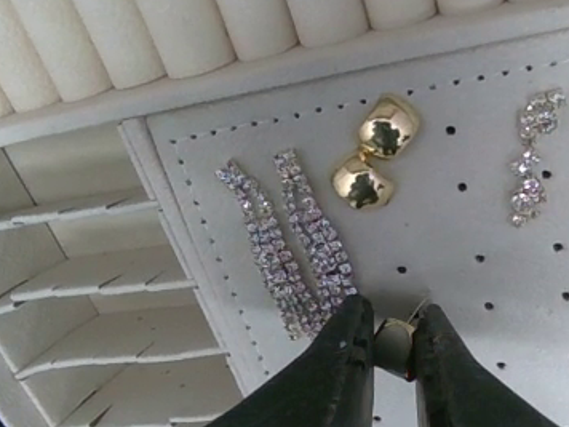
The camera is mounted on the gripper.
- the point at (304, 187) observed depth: 138 mm.
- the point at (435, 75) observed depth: 122 mm.
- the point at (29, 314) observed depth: 180 mm.
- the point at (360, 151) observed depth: 131 mm.
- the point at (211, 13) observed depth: 135 mm.
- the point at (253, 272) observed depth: 151 mm.
